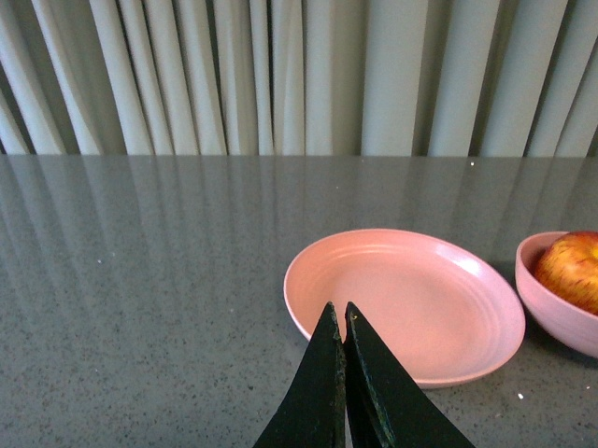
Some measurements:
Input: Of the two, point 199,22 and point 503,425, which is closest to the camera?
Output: point 503,425
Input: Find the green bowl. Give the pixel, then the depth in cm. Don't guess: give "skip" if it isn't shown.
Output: skip
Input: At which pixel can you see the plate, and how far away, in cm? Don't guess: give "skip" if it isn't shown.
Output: 411,299, 33.6 centimetres
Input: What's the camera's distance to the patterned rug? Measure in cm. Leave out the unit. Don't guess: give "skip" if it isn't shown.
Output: skip
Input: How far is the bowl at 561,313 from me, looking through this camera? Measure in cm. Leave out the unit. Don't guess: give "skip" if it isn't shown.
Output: 25.8
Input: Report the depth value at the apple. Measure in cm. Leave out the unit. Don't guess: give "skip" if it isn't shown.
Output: 28.8
